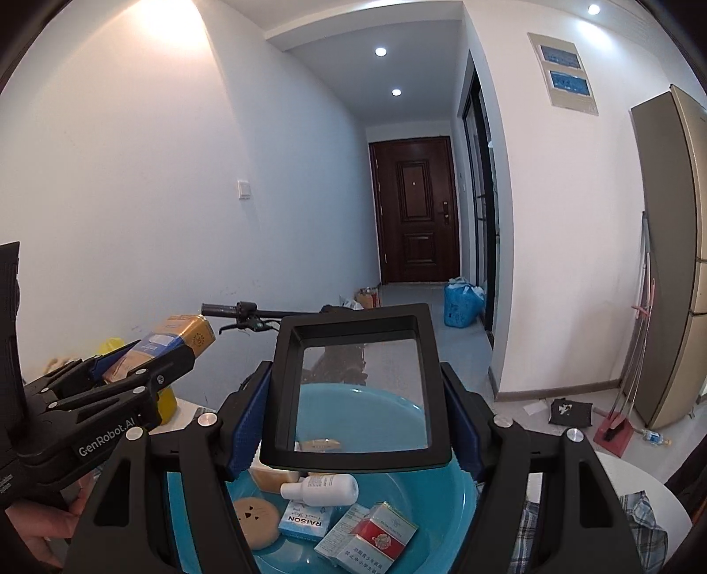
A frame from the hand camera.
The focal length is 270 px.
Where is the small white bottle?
The white bottle is in the blue basin, next to some small boxes.
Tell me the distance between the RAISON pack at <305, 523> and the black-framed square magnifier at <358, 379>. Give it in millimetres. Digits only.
256
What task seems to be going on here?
Someone seems to be using grippers to move small items into or out of a basin.
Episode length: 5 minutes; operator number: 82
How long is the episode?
The episode is 5 minutes long.
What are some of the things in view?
Basin, small boxes, white bottle, door, fridge, dustpan, blue bag
